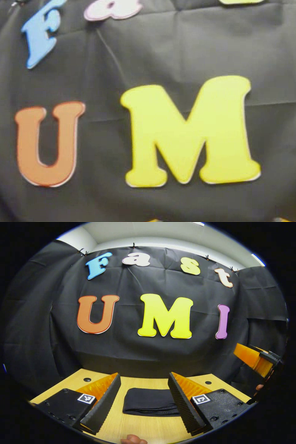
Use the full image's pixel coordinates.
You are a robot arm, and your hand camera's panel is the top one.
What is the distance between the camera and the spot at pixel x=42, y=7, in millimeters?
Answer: 871mm
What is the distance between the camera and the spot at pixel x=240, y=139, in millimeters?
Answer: 605mm
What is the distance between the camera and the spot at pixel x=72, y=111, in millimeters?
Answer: 751mm
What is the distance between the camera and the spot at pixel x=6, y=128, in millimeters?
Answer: 761mm
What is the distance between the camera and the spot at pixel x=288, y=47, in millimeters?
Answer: 608mm
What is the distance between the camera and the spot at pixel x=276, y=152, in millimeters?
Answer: 573mm
